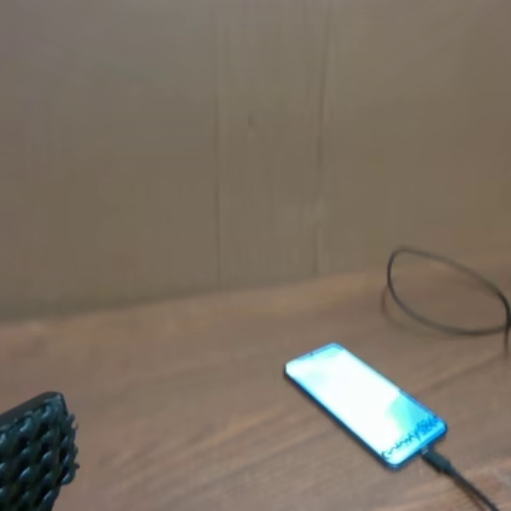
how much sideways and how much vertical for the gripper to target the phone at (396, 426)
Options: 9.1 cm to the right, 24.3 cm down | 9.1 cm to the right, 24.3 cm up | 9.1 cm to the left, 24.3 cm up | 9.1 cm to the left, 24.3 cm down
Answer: 9.1 cm to the right, 24.3 cm down
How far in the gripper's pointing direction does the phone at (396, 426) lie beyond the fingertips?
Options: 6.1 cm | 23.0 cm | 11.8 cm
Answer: 23.0 cm
